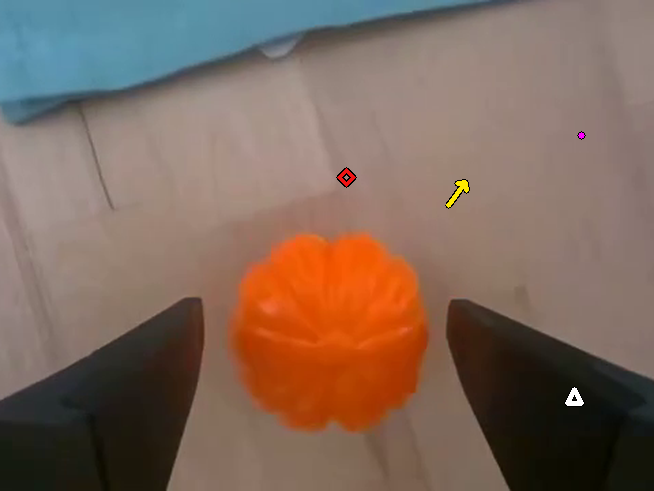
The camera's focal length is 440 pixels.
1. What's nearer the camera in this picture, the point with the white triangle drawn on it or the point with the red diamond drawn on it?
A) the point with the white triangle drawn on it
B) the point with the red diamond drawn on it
A)
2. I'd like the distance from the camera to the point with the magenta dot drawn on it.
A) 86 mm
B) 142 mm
B)
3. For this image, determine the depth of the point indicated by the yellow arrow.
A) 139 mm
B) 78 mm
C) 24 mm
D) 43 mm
A)
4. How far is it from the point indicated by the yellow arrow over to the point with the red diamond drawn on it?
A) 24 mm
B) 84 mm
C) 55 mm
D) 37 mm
D)
